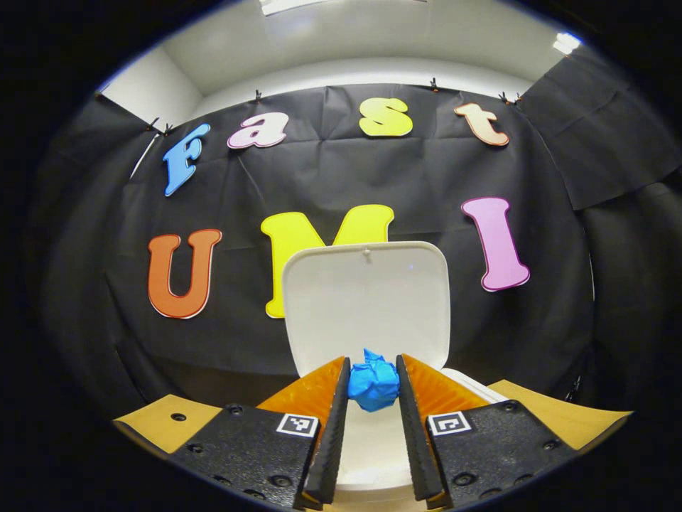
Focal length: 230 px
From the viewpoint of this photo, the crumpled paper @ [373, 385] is 10 centimetres away.
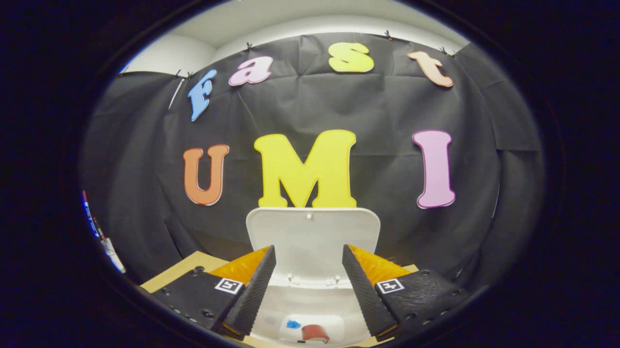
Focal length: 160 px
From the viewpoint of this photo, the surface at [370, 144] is 46 centimetres away.
